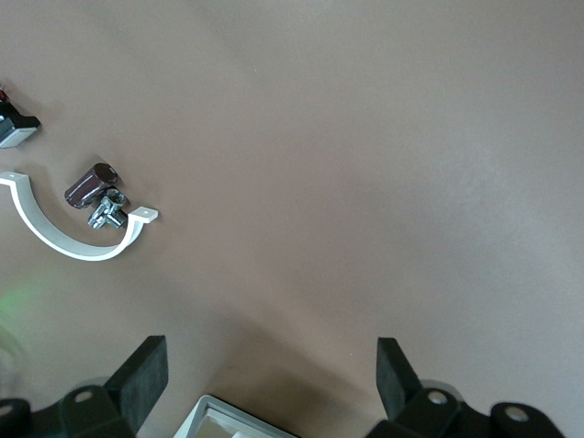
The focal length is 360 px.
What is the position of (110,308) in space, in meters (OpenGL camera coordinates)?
(-0.270, -0.134, -0.526)

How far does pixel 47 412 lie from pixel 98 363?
0.572 metres

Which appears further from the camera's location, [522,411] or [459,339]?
[459,339]

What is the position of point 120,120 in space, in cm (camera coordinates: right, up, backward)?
(-19.1, 10.9, -39.6)

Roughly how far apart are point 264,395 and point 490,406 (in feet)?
1.104

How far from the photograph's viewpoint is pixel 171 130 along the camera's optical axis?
1.288ft

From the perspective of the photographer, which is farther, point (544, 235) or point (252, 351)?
point (252, 351)

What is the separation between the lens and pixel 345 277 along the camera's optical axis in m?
0.445

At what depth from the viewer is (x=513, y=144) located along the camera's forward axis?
1.147ft

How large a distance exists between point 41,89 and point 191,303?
0.314 meters

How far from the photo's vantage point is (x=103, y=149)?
41.4cm

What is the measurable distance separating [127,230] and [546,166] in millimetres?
466

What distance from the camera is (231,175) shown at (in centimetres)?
40.6

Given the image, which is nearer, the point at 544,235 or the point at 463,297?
the point at 544,235

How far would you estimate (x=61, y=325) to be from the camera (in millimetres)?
557

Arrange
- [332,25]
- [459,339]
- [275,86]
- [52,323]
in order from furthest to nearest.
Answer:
[52,323] → [459,339] → [275,86] → [332,25]

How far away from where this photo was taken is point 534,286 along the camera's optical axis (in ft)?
1.358

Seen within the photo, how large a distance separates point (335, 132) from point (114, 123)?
24.7 cm

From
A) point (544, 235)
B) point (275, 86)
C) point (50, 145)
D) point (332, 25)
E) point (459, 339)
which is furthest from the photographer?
point (459, 339)

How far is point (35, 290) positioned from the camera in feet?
1.744

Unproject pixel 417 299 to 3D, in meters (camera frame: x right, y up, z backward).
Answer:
(0.158, -0.102, -0.445)

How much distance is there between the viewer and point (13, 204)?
1.533 ft

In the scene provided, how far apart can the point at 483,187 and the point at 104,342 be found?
581 millimetres
